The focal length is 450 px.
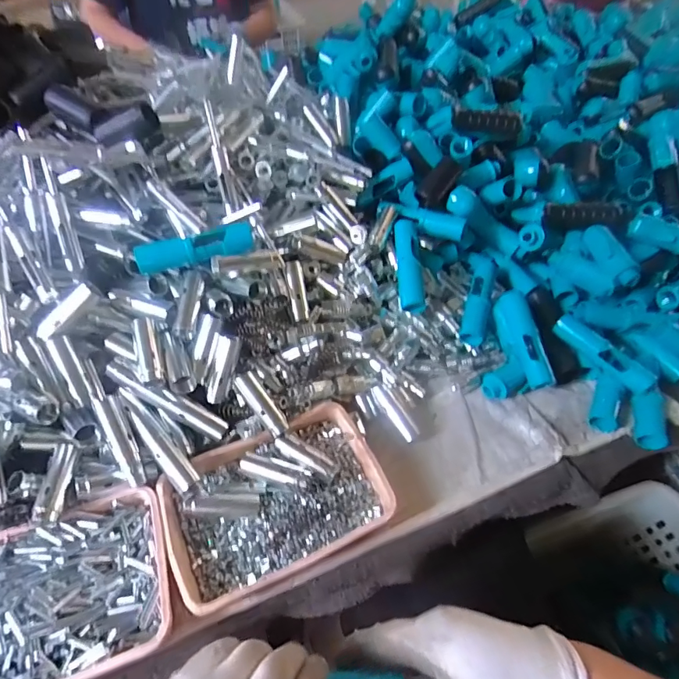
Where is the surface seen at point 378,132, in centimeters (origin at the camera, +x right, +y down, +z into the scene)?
(5.3, -28.6, 62.7)

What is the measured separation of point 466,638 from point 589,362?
1.259 ft

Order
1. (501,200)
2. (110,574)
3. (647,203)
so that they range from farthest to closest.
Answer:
(647,203) → (501,200) → (110,574)

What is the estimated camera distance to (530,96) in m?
0.848

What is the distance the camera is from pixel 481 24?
0.904 meters

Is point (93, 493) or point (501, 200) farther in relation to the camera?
point (501, 200)

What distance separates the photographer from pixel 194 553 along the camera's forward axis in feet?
1.360

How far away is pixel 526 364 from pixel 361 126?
0.400m

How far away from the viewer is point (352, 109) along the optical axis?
702mm

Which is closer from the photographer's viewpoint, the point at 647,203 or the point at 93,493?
the point at 93,493

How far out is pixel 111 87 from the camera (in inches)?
23.35

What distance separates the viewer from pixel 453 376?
22.44 inches

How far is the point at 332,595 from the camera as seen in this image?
1.436 ft

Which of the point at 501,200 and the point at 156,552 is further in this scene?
the point at 501,200

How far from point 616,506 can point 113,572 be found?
0.851 metres

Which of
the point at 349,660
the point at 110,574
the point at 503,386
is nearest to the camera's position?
the point at 349,660

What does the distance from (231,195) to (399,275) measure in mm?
221

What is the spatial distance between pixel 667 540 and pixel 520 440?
52.1 centimetres

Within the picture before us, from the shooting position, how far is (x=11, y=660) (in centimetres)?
34.5

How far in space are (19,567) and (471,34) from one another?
1.095 m

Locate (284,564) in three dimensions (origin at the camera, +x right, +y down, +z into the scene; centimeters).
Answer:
(-5.0, 20.4, 41.2)

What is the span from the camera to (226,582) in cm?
40.6

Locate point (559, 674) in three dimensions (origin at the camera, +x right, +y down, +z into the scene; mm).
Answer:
(137, 209, 282)
